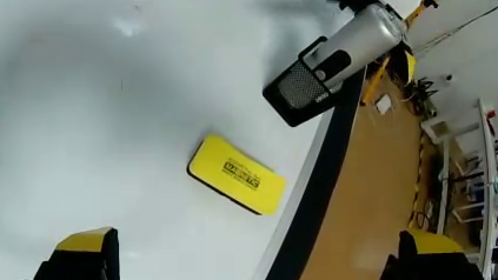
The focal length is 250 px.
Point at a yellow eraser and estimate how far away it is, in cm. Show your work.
Pixel: (218, 165)
Endpoints: (226, 196), (250, 158)
Size in the image = √((250 - 226)² + (196 - 158)²) = 45 px
Physical size ≈ 5.1 cm
Distance from the camera = focal length × physical size / size in the image = 250 × 5.1 / 45 = 28.3 cm
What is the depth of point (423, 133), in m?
2.15
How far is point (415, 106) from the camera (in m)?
2.22
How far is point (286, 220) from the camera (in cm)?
30.7
